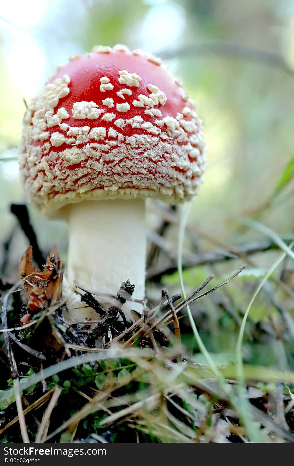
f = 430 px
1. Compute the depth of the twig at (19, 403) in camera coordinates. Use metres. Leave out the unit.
0.123
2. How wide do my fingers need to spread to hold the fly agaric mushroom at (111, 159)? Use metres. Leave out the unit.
0.067
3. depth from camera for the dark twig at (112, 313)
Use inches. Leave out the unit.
5.6
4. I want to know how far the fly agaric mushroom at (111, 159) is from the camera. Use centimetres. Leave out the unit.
15.0
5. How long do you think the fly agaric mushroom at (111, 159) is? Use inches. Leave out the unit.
4.0
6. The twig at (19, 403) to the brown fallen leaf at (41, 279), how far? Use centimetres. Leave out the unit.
3.9
